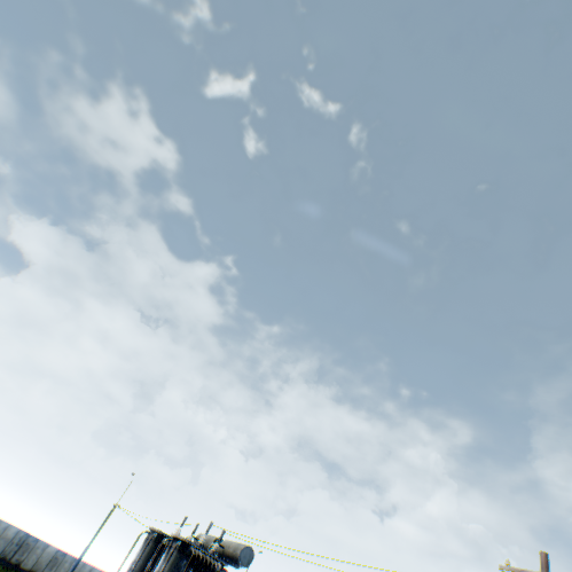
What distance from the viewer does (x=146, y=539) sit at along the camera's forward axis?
15.9m

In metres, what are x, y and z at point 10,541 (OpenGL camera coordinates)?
(-30.29, -28.78, -40.63)

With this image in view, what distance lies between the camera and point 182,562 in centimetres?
1387

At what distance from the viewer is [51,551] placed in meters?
42.3

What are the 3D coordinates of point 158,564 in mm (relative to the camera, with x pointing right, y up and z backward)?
(-4905, -11014, -13918)

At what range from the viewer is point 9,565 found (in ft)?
131

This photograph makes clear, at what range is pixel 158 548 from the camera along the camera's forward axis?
14020 mm

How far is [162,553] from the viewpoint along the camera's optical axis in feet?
49.7

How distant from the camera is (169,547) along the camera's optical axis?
46.8ft

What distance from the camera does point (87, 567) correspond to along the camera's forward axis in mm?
43703

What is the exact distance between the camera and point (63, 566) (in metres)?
42.4
